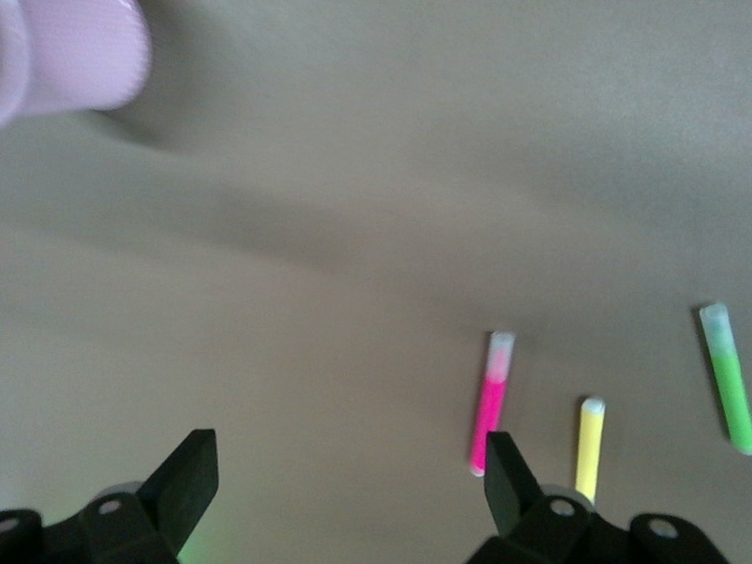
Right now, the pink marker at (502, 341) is 19 cm from the gripper tips.
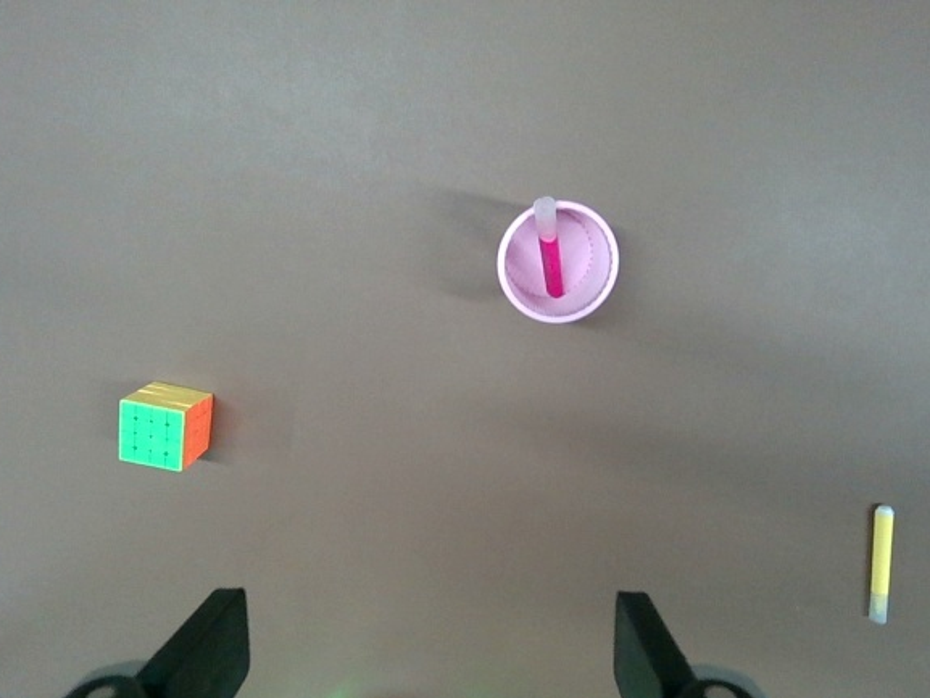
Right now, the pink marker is 35 cm from the gripper tips.
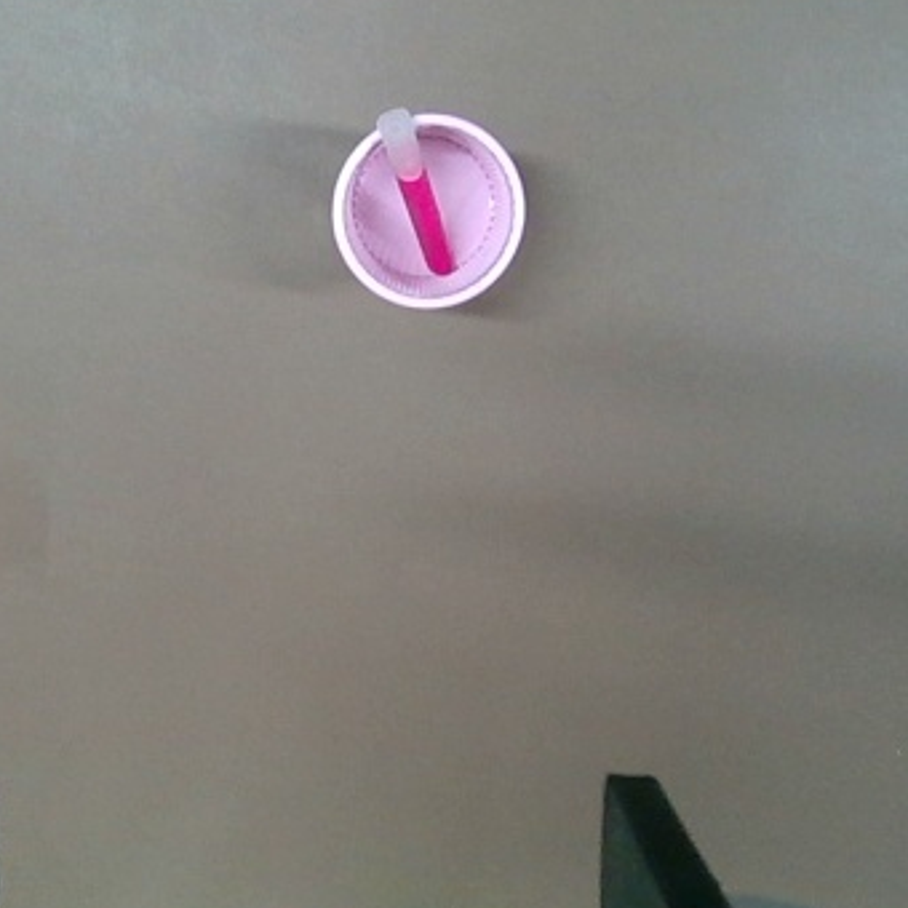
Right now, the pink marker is 37 cm from the gripper tips.
